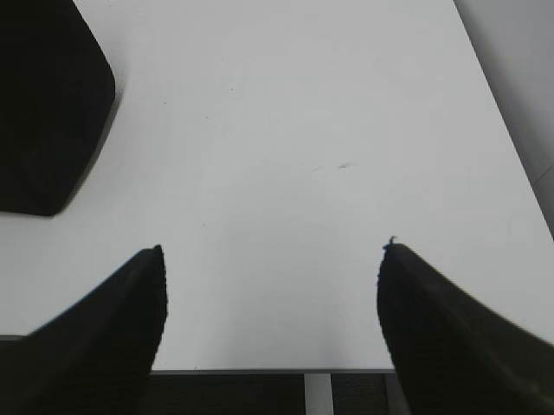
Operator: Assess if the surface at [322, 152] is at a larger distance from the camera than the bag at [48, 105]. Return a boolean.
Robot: True
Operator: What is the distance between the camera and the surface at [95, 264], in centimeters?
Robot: That's 32.6 cm.
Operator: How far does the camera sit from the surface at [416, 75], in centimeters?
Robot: Roughly 45.6 cm.
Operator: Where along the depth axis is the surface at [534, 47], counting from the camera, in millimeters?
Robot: Close to 449 mm.
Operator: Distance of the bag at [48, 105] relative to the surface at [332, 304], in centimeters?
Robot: 25.5 cm
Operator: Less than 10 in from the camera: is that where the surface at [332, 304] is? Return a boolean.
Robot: False
